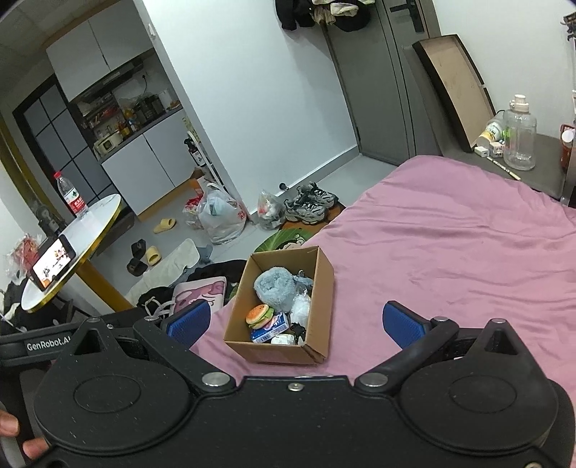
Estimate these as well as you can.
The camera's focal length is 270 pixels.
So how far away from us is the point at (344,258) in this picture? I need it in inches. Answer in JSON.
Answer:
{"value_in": 22.1}
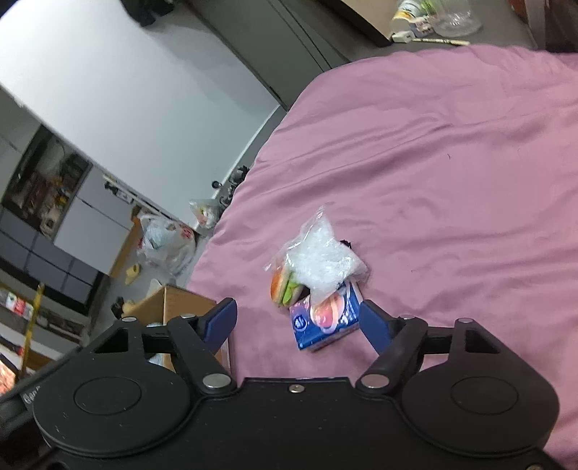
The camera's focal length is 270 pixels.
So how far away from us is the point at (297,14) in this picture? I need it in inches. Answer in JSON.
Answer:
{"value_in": 17.4}
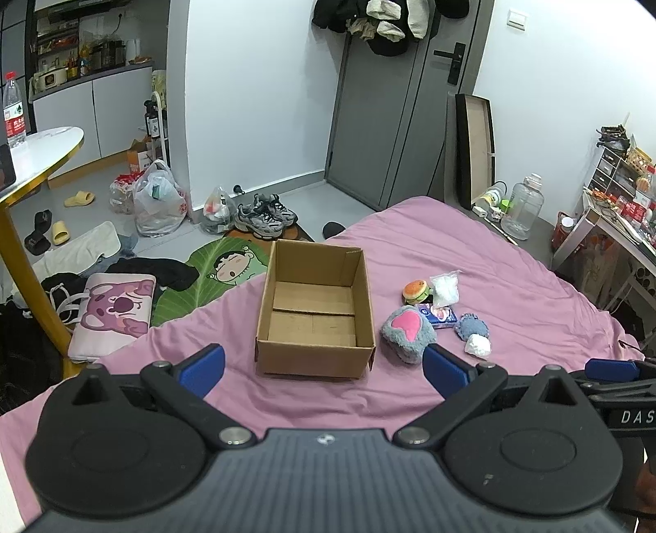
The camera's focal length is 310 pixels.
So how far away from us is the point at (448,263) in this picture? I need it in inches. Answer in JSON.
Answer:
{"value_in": 24.9}
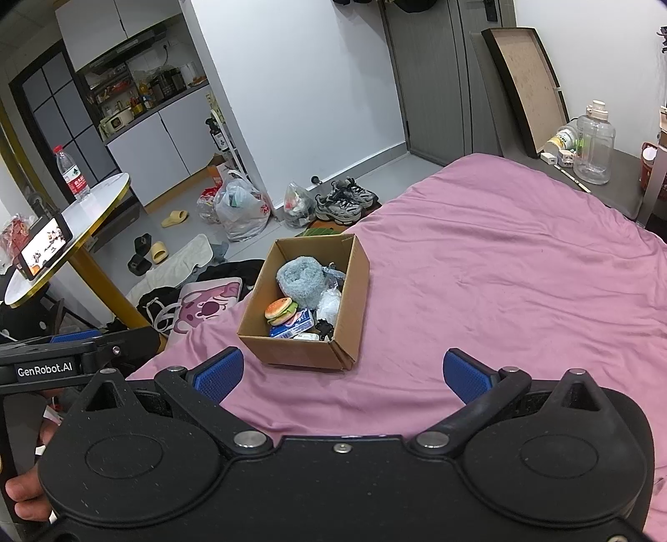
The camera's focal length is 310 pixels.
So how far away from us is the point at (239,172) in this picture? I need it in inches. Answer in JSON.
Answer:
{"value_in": 55.6}
